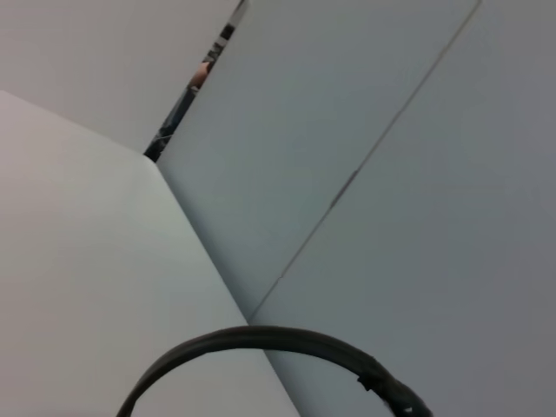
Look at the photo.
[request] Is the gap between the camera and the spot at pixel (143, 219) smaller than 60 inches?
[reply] yes
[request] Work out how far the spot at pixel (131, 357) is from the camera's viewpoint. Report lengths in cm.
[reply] about 39.8 centimetres
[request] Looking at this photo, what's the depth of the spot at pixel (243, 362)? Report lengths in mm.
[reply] about 491 millimetres
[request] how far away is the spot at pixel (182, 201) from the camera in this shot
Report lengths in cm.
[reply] about 77.5 centimetres
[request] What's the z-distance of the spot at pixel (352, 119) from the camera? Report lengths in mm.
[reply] about 562 millimetres
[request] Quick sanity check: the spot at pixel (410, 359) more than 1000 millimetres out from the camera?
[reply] no
